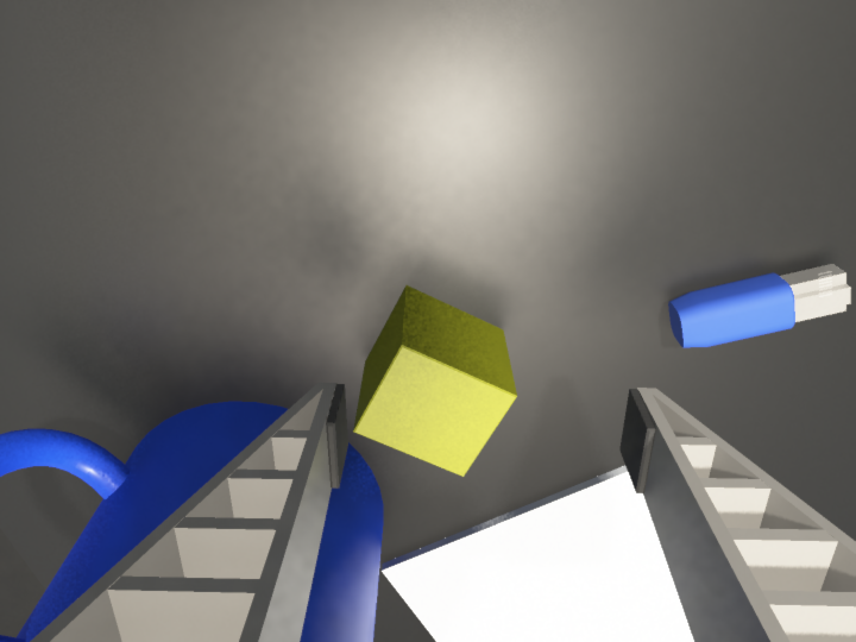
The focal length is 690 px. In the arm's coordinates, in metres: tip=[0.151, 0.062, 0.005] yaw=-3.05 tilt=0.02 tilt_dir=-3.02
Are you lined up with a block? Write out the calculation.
Block: at (435, 383)
Where the gripper would land: (480, 381)
Error right in the image ≈ -0.010 m
Error up in the image ≈ -0.001 m
Image right, in the arm's axes = (cos(yaw), sin(yaw)) = (cos(-3.05), sin(-3.05)) = (-0.996, -0.091)
Image up, in the arm's axes = (-sin(yaw), cos(yaw)) = (0.091, -0.996)
Move = error right · image right + error up · image up = -0.010 · (-0.996, -0.091) + (-0.001) · (0.091, -0.996) = (0.010, 0.002) m
Goal = tip + move = (0.151, 0.062) + (0.010, 0.002) = (0.161, 0.064) m
Distance to move = √(0.010² + 0.002²) = 0.010 m
Lined up (within 0.02 m)? 0.010 < 0.02, so yes
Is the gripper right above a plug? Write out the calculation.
Plug: at (757, 306)
Where the gripper would land: (480, 381)
Error right in the image ≈ 0.075 m
Error up in the image ≈ 0.010 m
Image right, in the arm's axes = (cos(yaw), sin(yaw)) = (cos(-3.05), sin(-3.05)) = (-0.996, -0.091)
Image up, in the arm's axes = (-sin(yaw), cos(yaw)) = (0.091, -0.996)
Move = error right · image right + error up · image up = 0.075 · (-0.996, -0.091) + 0.010 · (0.091, -0.996) = (-0.074, -0.017) m
Goal = tip + move = (0.151, 0.062) + (-0.074, -0.017) = (0.077, 0.045) m
Distance to move = √((-0.074)² + (-0.017)²) = 0.076 m
Lined up (within 0.02 m)? 0.076 ≥ 0.02, so no
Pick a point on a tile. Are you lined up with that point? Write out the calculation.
Tile: at (549, 573)
Where the gripper would land: (480, 381)
Error right in the image ≈ 0.030 m
Error up in the image ≈ -0.098 m
Image right, in the arm's axes = (cos(yaw), sin(yaw)) = (cos(-3.05), sin(-3.05)) = (-0.996, -0.091)
Image up, in the arm's axes = (-sin(yaw), cos(yaw)) = (0.091, -0.996)
Move = error right · image right + error up · image up = 0.030 · (-0.996, -0.091) + (-0.098) · (0.091, -0.996) = (-0.039, 0.095) m
Goal = tip + move = (0.151, 0.062) + (-0.039, 0.095) = (0.112, 0.157) m
Distance to move = √((-0.039)² + 0.095²) = 0.103 m
Lined up (within 0.02 m)? 0.103 ≥ 0.02, so no
